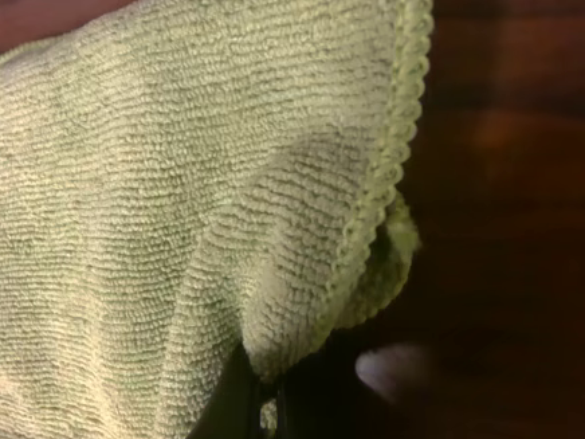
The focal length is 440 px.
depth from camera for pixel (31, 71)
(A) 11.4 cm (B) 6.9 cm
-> (A)
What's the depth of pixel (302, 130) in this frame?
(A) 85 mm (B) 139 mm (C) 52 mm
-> (A)
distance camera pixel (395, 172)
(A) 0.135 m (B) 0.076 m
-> (B)
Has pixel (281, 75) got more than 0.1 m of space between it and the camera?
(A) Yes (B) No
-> (B)
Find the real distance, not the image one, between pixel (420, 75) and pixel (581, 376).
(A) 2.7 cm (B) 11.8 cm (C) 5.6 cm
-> (C)
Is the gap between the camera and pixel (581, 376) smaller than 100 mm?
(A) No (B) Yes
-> (B)
